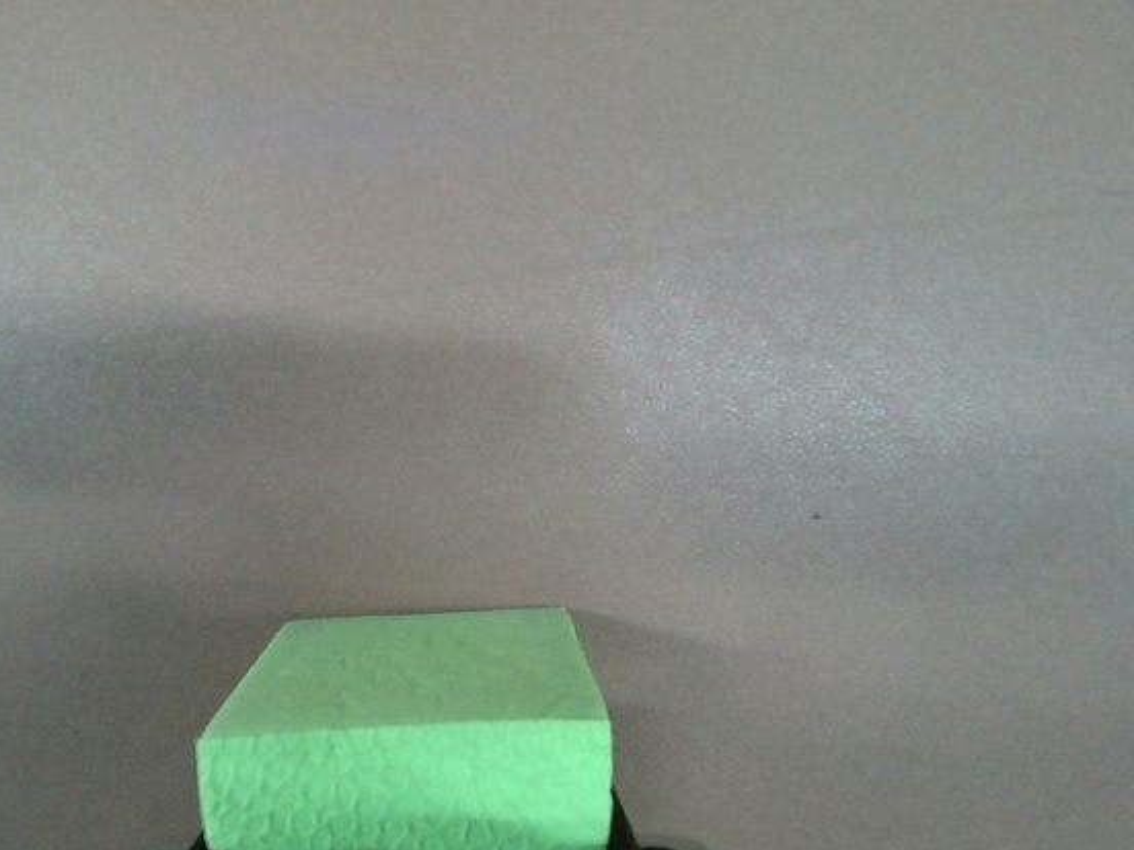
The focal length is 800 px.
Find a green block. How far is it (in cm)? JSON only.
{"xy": [405, 770], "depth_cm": 11.1}
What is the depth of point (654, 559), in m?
0.17
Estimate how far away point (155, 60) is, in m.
0.16
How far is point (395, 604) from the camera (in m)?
0.17
